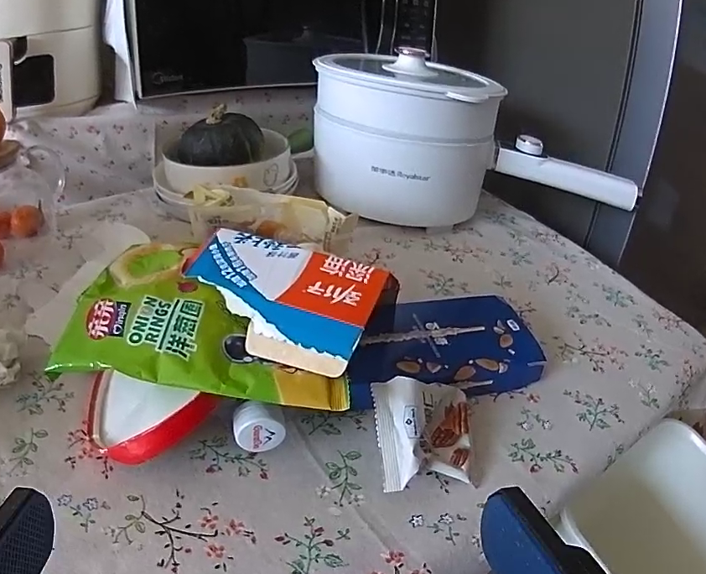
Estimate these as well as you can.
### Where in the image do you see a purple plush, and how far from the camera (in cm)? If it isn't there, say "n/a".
n/a

### Compared with the small bottle cap, is the spot at (51, 294) farther from the camera? If it isn't there, say "n/a".
yes

### Between the spot at (459, 134) and the table near (202, 568), which is further from where the shot was taken? If it isn't there, say "n/a".
For the table near (202, 568) versus the spot at (459, 134), the deeper object is the spot at (459, 134).

### I'm trying to tell which is farther from the camera, the dark blue snack box or the spot at (374, 571). If it isn't there, say "n/a".
Measured from the camera, the farther of the dark blue snack box and the spot at (374, 571) is the dark blue snack box.

### How far does the spot at (459, 559) lie from the point of view of this shot, in cm?
The spot at (459, 559) has a depth from the camera of 28.7 cm.

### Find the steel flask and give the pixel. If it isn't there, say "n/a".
n/a

